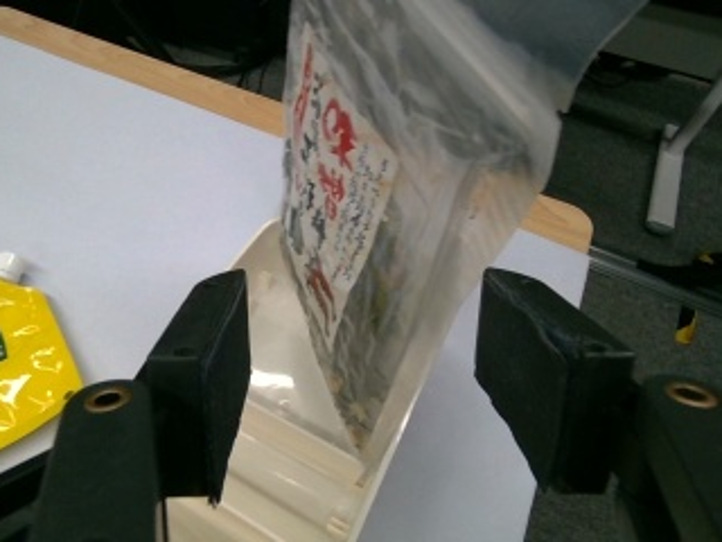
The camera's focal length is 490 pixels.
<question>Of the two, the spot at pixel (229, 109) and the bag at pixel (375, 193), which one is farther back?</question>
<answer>The spot at pixel (229, 109)</answer>
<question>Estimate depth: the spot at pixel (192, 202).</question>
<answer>420 millimeters</answer>
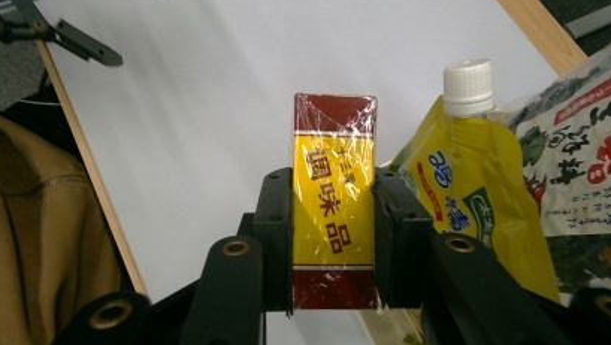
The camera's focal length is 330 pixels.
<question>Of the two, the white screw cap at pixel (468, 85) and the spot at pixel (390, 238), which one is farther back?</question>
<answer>The white screw cap at pixel (468, 85)</answer>
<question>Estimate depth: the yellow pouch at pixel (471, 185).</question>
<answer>159 millimeters</answer>
